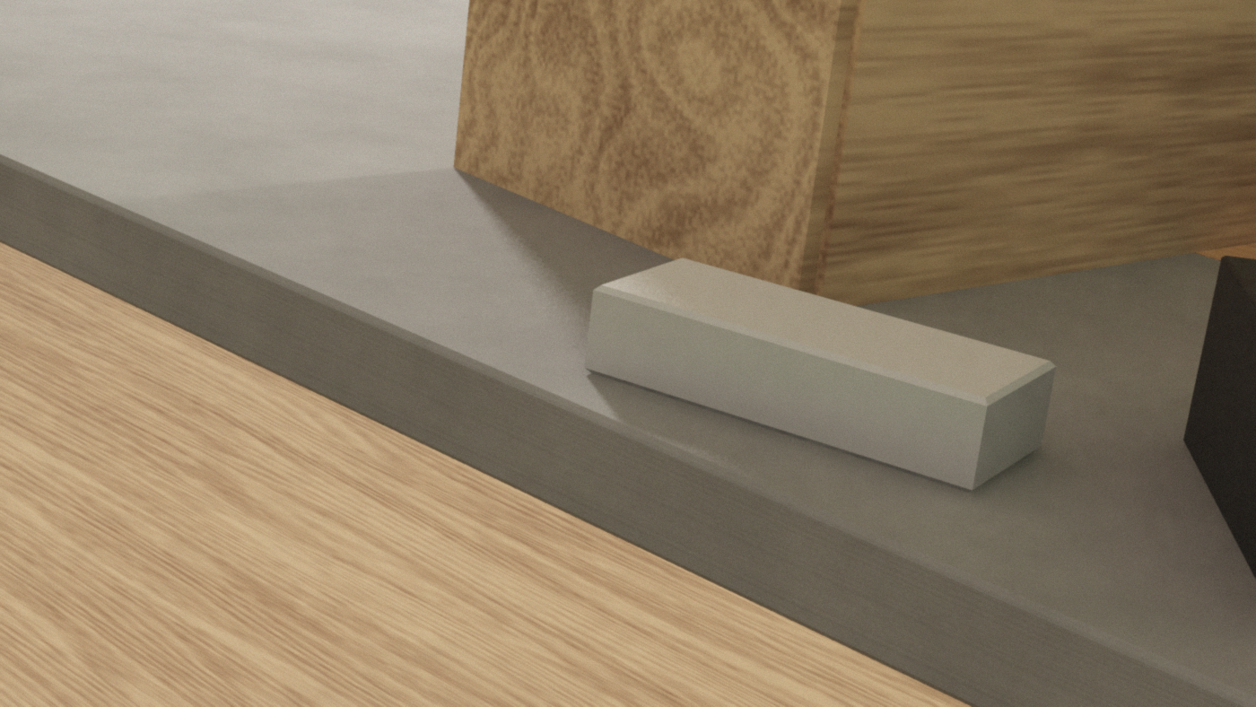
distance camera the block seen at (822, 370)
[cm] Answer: From the look of it, the block seen at (822, 370) is 53.9 centimetres from the camera.
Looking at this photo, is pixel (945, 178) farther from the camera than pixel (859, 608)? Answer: Yes
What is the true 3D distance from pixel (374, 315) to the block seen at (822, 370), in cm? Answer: The straight-line distance between pixel (374, 315) and the block seen at (822, 370) is 13.5 centimetres.
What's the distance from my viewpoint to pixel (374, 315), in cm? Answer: In camera coordinates, pixel (374, 315) has a depth of 60.3 centimetres.
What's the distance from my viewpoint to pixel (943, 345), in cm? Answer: The depth of pixel (943, 345) is 55.5 centimetres.
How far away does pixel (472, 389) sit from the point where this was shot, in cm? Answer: The z-distance from the camera to pixel (472, 389) is 57.7 centimetres.
